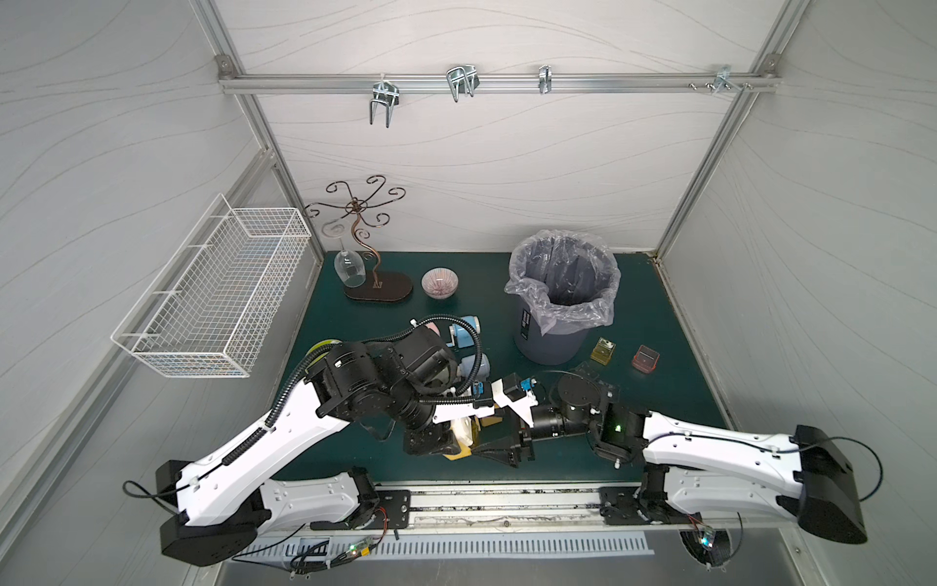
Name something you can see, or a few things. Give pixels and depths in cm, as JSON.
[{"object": "yellow transparent shavings tray", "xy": [603, 350], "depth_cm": 99.5}, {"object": "red transparent shavings tray", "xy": [645, 360], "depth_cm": 97.5}, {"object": "hanging wine glass", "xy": [349, 267], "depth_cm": 91.4}, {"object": "dark oval glass rack", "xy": [395, 287], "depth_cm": 113.3}, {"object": "grey trash bin", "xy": [533, 348], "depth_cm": 98.0}, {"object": "white wire basket", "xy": [211, 310], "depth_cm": 69.8}]
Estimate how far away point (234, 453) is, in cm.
38.0
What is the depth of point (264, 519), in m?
0.460
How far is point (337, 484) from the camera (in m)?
0.612
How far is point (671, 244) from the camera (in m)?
1.205
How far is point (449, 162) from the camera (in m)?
1.000
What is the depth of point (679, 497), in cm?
61.3
